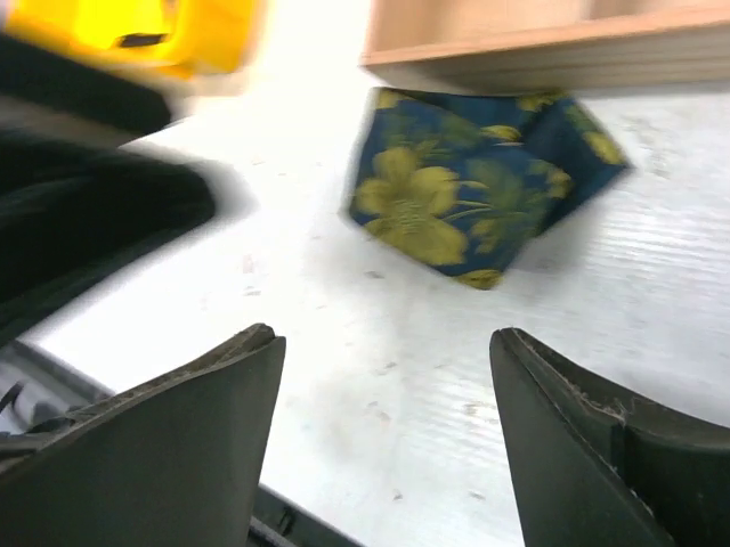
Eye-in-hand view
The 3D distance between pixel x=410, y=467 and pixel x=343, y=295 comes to one hundred eight millimetres.
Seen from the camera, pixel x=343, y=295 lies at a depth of three hundred ten millimetres.
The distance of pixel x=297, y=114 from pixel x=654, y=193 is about two hundred thirty-eight millimetres.
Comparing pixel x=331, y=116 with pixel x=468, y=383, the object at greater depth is pixel x=331, y=116.
